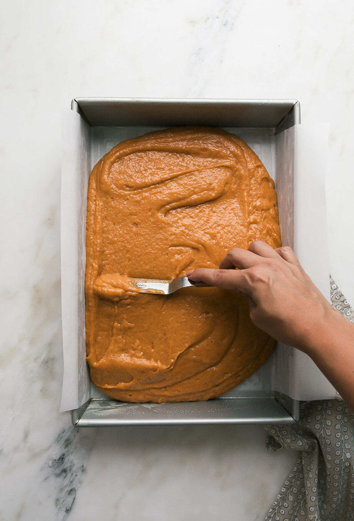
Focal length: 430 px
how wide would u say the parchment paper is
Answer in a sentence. I'd estimate 11.2 in.
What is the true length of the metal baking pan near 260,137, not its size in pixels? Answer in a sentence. I make the metal baking pan near 260,137 about 13.8 in.
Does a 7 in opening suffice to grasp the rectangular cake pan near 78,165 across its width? no
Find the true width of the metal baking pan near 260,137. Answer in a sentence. I'd put it at 9.3 in.
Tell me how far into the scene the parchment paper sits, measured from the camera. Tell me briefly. 17.6 in from the camera.
